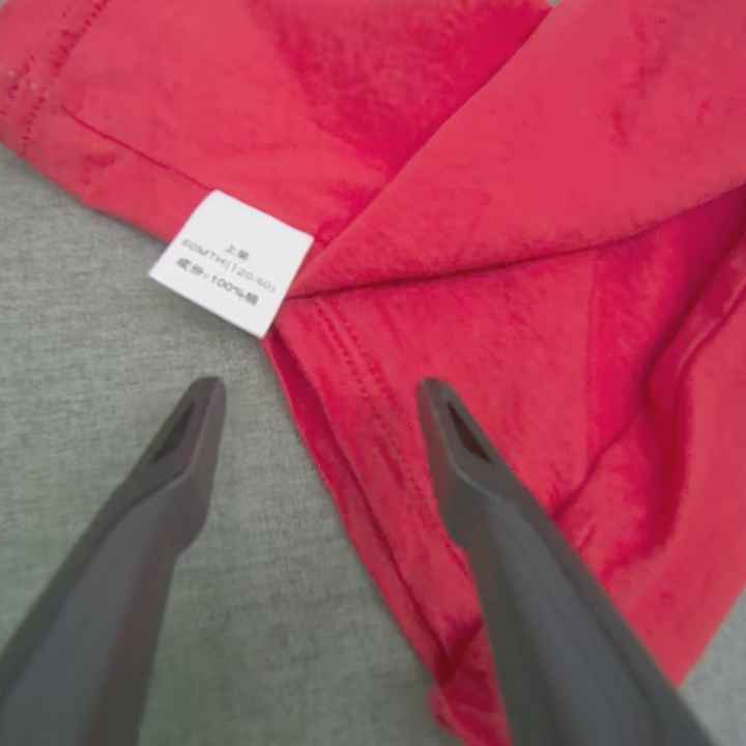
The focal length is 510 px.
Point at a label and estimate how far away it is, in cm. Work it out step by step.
Pixel: (230, 262)
Endpoints: (179, 234), (288, 289)
Apparent size = √((288 - 179)² + (289 - 234)²) = 122 px
Physical size ≈ 2.6 cm
Distance = focal length · physical size / apparent size = 510 · 2.6 / 122 = 10.9 cm
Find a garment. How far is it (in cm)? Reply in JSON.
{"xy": [556, 259], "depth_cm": 13.5}
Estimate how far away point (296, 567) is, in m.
0.11
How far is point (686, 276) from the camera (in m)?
0.14
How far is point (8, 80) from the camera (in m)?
0.11
